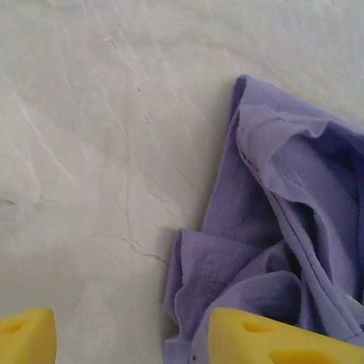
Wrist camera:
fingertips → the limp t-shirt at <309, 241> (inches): 4.0
